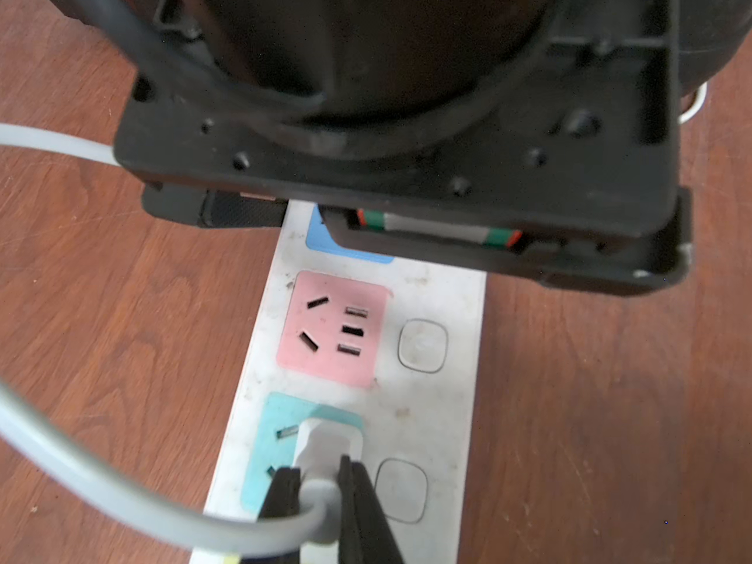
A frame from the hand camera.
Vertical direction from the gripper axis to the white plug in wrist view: Up.
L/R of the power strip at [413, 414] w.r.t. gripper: Right.
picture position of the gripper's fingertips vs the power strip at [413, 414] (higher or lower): Lower.
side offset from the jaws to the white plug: 2mm left.
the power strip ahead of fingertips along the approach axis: 29mm.
